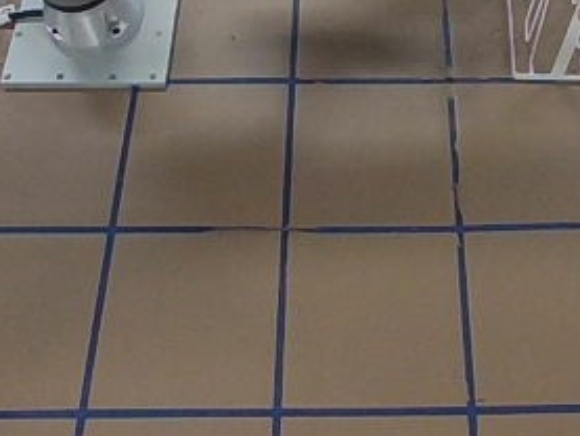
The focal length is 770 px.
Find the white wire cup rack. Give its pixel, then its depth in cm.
(564, 30), 107.2 cm
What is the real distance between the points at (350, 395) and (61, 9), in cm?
69.7
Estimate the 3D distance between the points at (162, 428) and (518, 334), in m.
0.454
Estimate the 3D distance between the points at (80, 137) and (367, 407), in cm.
56.2
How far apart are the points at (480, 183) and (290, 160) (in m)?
0.274
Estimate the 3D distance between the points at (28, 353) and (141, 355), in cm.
14.3
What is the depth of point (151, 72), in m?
1.179
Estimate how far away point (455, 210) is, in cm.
107.0
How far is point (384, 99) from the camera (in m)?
1.160
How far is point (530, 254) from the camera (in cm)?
103.7
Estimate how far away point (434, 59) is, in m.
1.192
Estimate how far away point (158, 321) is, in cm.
100.0
